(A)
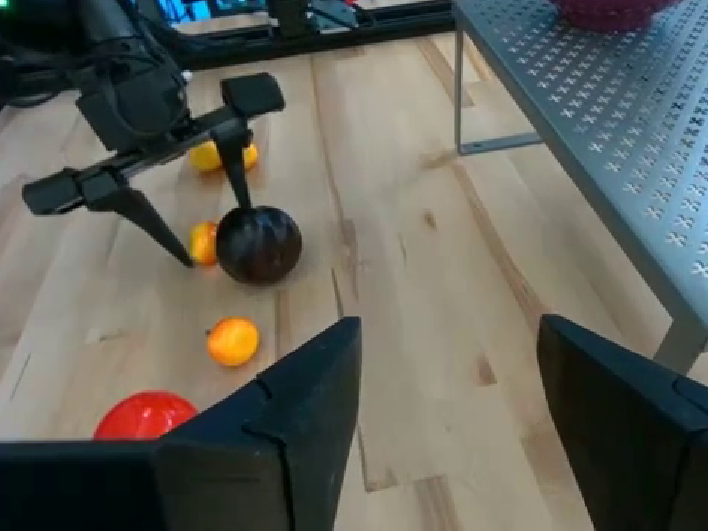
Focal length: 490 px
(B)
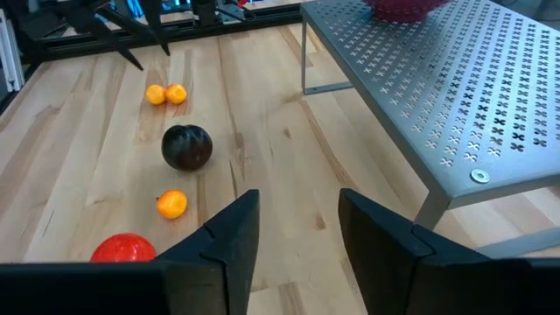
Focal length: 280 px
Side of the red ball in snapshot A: left.
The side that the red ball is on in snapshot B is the left.
